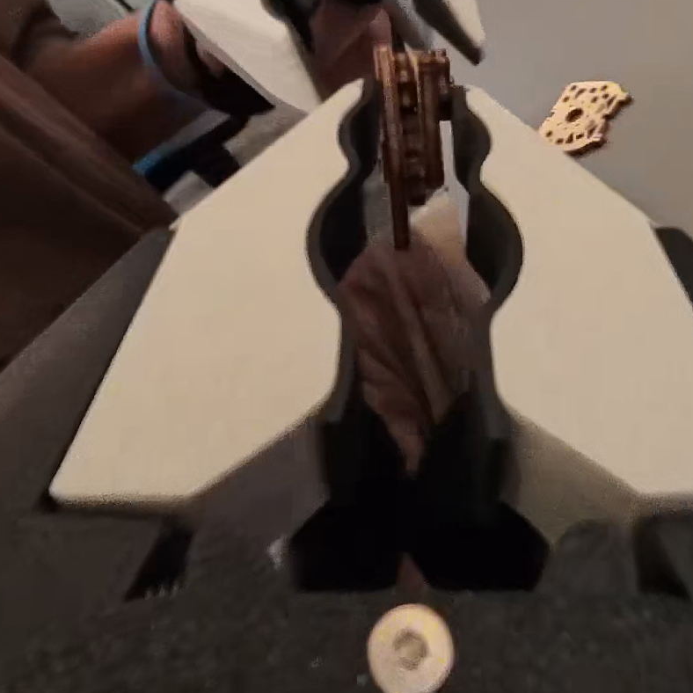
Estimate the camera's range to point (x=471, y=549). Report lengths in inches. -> 8.8 in
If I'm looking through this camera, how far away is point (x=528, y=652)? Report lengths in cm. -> 5.6 cm
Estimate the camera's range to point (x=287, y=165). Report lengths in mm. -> 106 mm
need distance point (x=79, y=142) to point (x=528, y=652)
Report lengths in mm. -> 311 mm
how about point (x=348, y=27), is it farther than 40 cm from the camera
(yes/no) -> no
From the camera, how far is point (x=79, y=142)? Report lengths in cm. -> 31.5 cm
